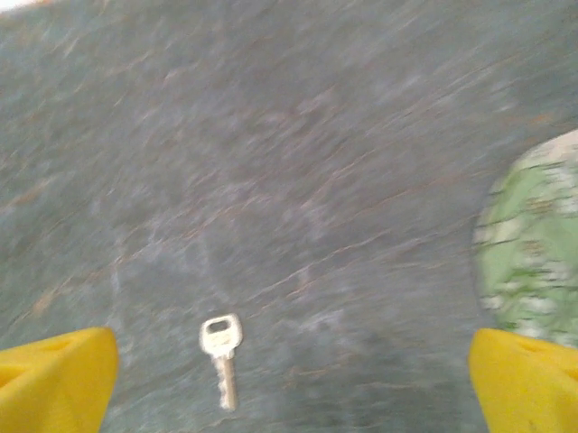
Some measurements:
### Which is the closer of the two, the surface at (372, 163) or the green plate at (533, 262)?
the green plate at (533, 262)

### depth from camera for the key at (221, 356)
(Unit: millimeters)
roughly 212 millimeters

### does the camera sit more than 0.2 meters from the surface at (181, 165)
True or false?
true

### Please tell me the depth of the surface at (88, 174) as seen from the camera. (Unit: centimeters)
roughly 29.1 centimeters

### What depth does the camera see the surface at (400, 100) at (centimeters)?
roughly 24.7 centimeters

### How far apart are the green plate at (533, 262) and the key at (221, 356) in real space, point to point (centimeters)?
roughly 18.5 centimeters

